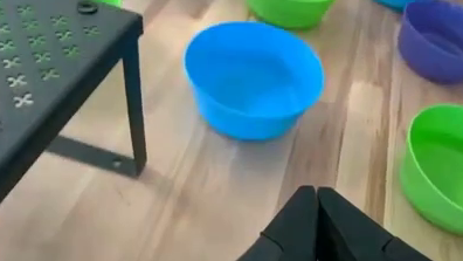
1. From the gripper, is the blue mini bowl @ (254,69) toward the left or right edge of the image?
Left.
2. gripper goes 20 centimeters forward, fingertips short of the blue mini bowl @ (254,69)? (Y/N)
Y.
